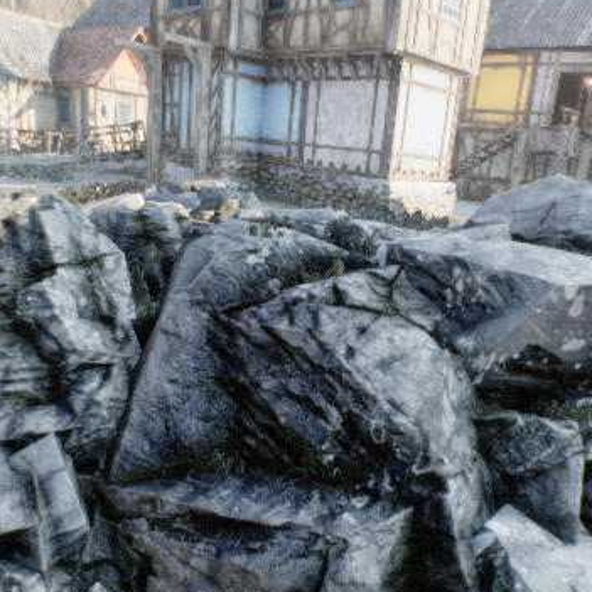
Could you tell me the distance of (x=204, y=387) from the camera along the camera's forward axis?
8579 mm

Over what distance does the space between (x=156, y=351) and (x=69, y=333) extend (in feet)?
4.19

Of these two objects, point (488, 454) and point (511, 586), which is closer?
point (511, 586)

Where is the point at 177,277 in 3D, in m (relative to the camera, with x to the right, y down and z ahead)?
(-1.88, -0.32, 8.81)

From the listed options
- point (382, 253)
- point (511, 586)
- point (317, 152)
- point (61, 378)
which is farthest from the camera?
point (317, 152)

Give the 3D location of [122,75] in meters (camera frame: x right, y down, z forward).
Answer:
(-8.58, -11.05, 26.93)

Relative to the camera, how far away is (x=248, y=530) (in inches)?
295

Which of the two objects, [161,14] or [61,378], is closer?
[61,378]

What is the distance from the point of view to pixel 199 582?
7.61 metres

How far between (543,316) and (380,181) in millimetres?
6334

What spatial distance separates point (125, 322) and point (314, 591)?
16.2 ft

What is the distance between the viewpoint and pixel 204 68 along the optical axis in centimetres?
1482

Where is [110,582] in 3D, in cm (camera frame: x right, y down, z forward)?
(-265, 412, 810)

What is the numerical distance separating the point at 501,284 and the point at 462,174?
1503cm

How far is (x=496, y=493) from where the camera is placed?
8310 mm

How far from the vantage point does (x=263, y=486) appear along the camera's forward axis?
26.2 ft

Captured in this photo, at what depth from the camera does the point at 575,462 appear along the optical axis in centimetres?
829

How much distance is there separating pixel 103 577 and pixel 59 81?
24405mm

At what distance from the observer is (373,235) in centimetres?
921

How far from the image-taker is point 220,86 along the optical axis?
49.8 ft

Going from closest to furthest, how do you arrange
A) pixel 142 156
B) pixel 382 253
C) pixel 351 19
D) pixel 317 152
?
pixel 382 253
pixel 351 19
pixel 317 152
pixel 142 156

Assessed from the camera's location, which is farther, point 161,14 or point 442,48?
point 161,14

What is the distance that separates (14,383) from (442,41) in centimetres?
1222
